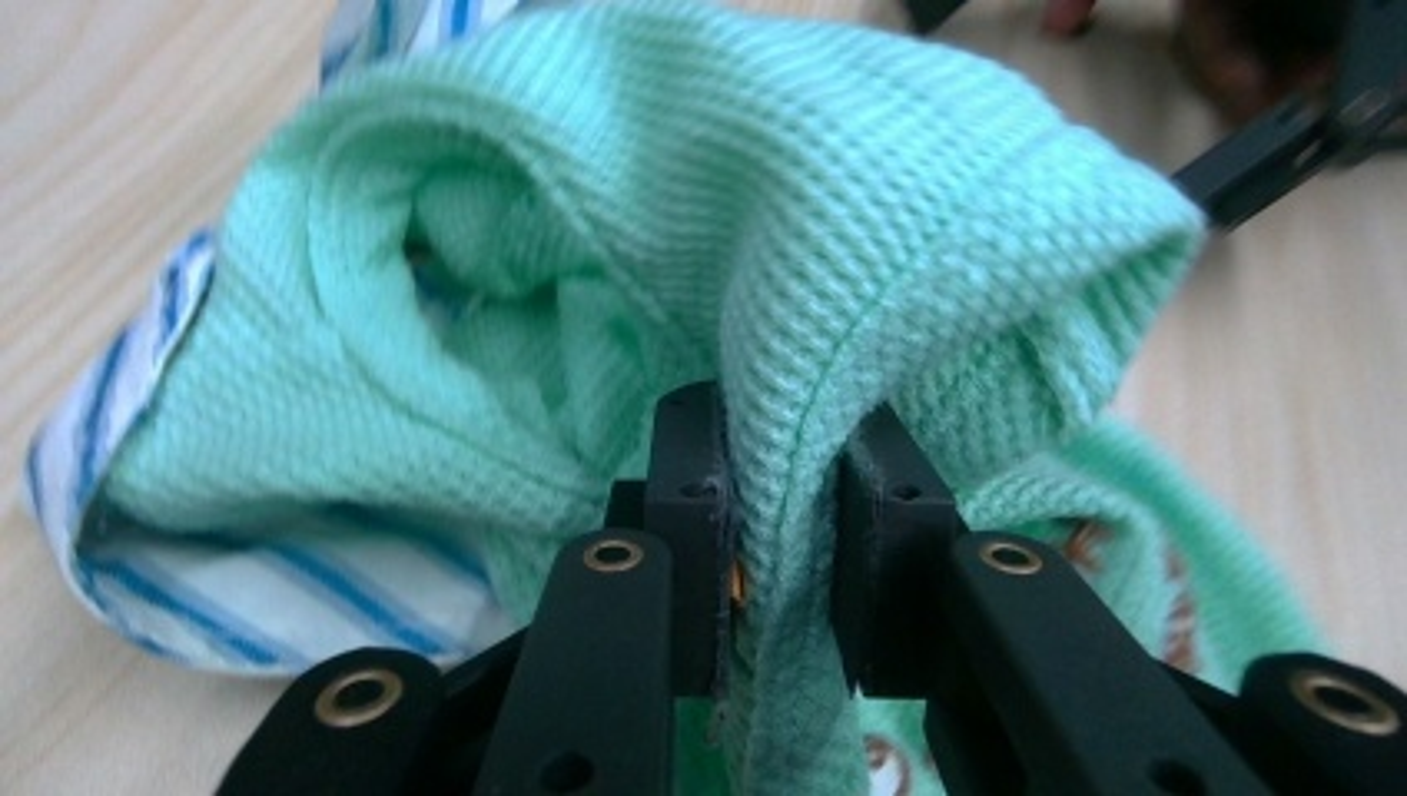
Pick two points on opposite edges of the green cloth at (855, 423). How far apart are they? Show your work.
Actual span: about 18.5 cm
Edge pixels: (264, 155), (1304, 626)
Apparent span = sqrt((1304 - 264)^2 + (626 - 155)^2) = 1142 px
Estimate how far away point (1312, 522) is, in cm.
14.6
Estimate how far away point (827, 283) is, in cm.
8.5
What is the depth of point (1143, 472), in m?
0.130
